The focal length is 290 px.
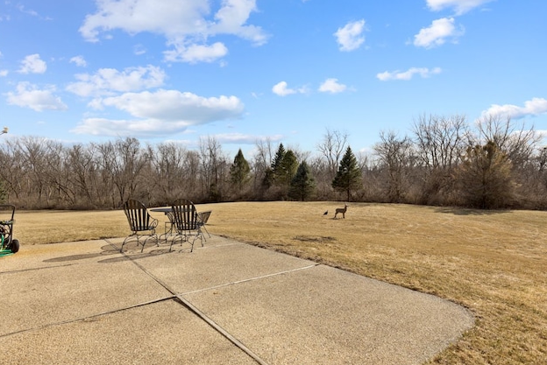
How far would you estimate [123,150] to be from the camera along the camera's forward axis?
127ft

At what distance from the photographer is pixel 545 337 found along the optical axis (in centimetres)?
252

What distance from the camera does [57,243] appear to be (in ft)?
20.8

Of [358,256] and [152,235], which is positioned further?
[152,235]

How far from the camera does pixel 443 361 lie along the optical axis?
2109mm

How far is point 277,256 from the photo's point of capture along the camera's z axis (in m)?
5.23

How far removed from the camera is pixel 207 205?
29683 mm

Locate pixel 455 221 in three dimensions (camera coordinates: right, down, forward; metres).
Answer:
(10.61, 2.26, 16.87)

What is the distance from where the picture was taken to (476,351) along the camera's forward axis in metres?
2.25

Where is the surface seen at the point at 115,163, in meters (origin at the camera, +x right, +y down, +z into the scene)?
(-21.03, -2.55, 38.12)

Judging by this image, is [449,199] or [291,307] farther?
[449,199]

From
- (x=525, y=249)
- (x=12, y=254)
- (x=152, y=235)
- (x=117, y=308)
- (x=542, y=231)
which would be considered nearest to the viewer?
(x=117, y=308)

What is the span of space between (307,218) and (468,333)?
49.9 feet

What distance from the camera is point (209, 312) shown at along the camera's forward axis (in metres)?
2.89

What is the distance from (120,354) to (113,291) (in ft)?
4.94

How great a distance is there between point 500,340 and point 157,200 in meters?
39.6

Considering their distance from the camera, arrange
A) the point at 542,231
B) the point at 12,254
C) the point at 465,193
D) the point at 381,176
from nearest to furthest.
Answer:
the point at 12,254 < the point at 542,231 < the point at 465,193 < the point at 381,176

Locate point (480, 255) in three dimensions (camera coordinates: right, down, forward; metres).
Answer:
(5.27, 1.85, 7.35)

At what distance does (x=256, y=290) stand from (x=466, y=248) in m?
8.11

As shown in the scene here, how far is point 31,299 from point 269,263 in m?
3.05

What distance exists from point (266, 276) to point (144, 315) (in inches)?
68.8

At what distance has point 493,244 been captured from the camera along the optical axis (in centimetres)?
1036

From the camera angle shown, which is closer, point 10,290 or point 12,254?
point 10,290
